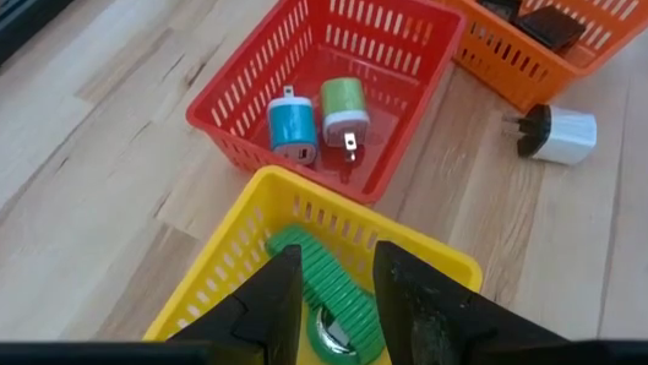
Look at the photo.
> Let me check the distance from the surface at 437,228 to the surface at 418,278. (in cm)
17 cm
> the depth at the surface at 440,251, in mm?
177 mm
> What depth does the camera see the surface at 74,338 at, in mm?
205 mm
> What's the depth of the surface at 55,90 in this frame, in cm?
29 cm
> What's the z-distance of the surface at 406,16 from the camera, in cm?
27 cm
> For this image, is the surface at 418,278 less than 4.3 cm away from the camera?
no
